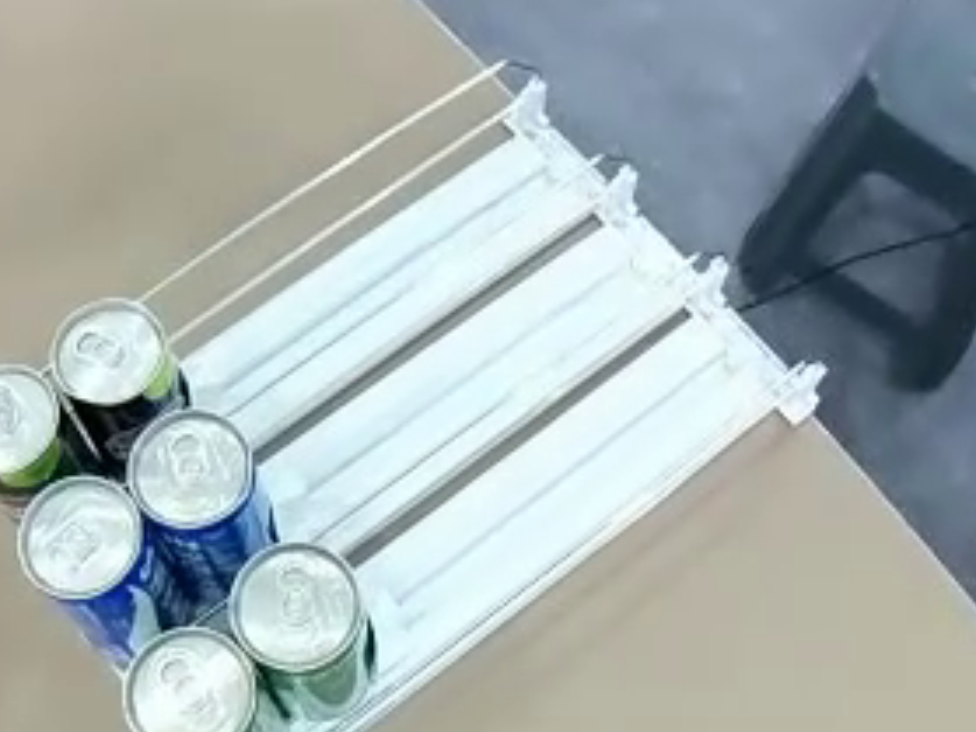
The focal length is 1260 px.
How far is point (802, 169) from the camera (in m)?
1.487
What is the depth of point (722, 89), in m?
1.819
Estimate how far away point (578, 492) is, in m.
0.641
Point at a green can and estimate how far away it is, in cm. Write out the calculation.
Position in the image: (299, 600)
Edges: (257, 663), (362, 593)
Size in pixels = √((362 - 257)² + (663 - 593)²) = 126 px
Actual size ≈ 4.9 cm
Distance = focal length × actual size / size in pixels = 1260 × 4.9 / 126 = 49.0 cm
